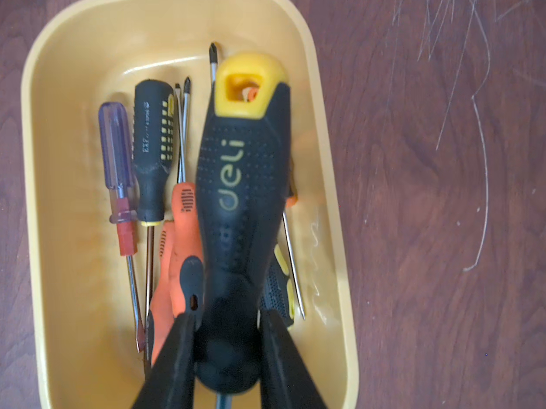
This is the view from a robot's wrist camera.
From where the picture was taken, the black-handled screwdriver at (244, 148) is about 0.08 m away.
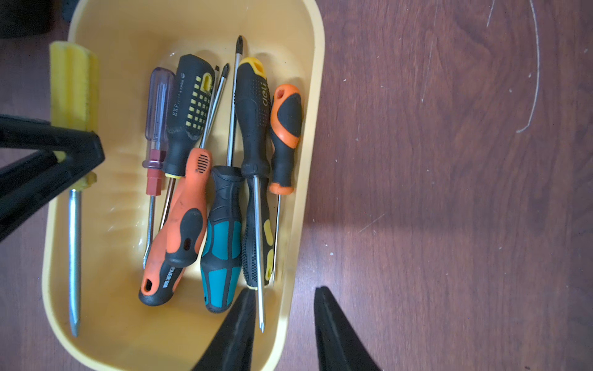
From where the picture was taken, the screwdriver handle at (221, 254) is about 0.15 m away.
